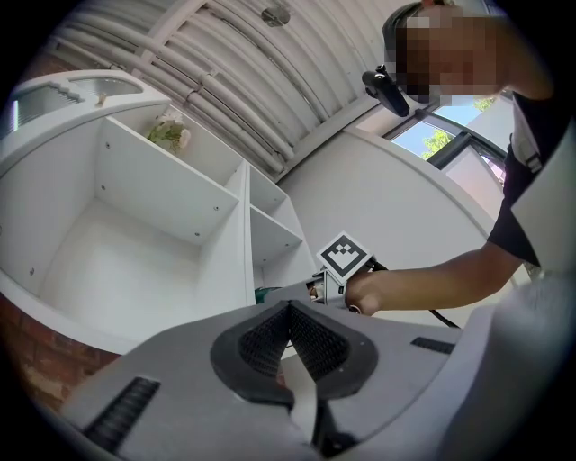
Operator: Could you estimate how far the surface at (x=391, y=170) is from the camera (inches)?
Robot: I'd say 28.9 inches.
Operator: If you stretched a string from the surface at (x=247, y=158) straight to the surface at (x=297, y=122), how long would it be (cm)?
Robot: Close to 74.9 centimetres.
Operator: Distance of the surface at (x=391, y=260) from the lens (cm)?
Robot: 56.0 centimetres or so.
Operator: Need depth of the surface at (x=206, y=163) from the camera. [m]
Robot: Approximately 0.494 metres.
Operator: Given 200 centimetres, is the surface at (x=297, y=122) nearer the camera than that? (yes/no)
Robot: yes
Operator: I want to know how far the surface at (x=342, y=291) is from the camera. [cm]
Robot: It's roughly 17.3 centimetres from the lens.
